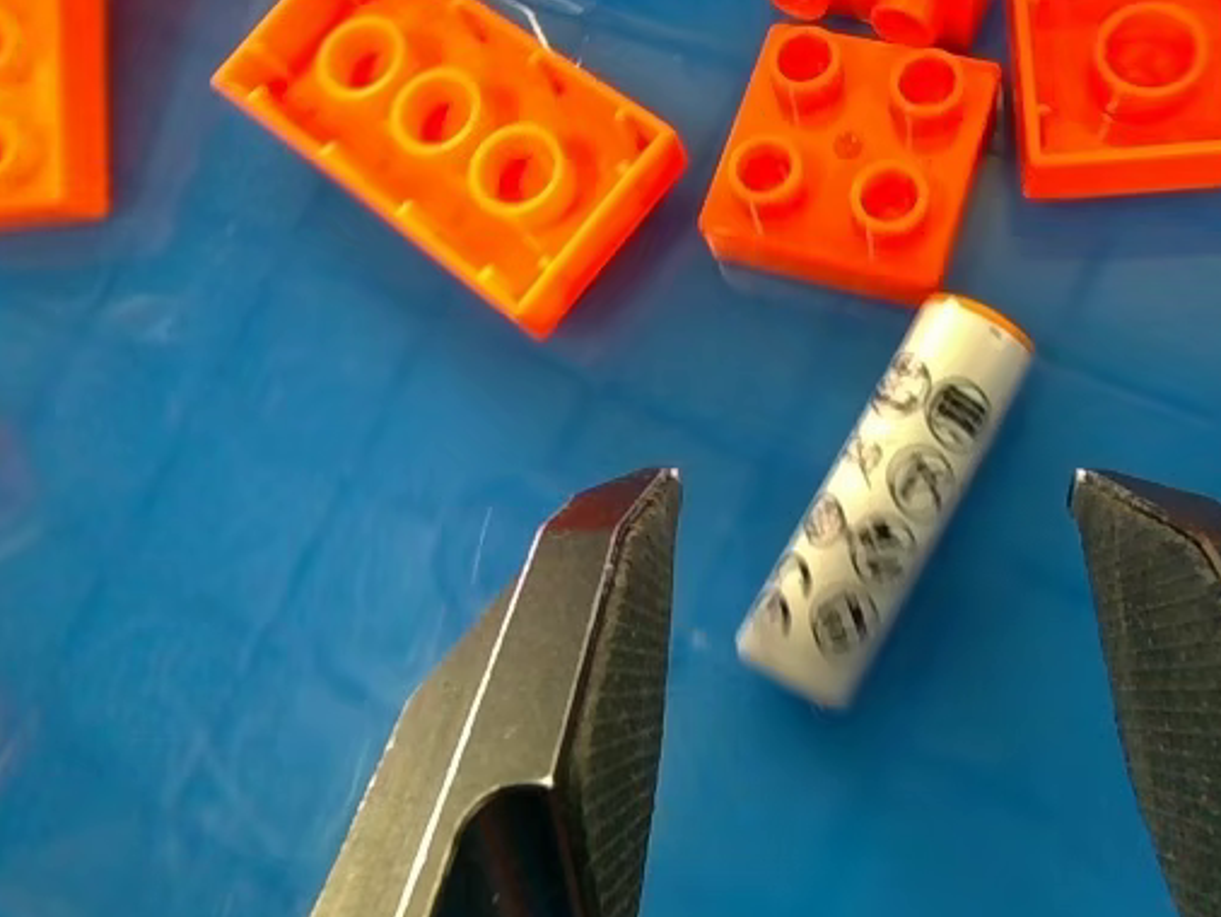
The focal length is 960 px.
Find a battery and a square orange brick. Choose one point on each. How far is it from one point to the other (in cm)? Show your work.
Battery: pixel (889, 498), depth ≈ 11.6 cm
Square orange brick: pixel (860, 162), depth ≈ 12.9 cm
Offset in the image plane ≈ 4.4 cm
Depth offset = 12.9 - 11.6 = 1.3 cm
Distance = √(offset in the image plane² + depth offset²) = √(4.4² + 1.3²) = 4.6 cm
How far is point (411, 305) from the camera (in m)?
0.148
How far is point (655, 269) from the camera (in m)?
0.142
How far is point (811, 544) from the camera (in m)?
0.118
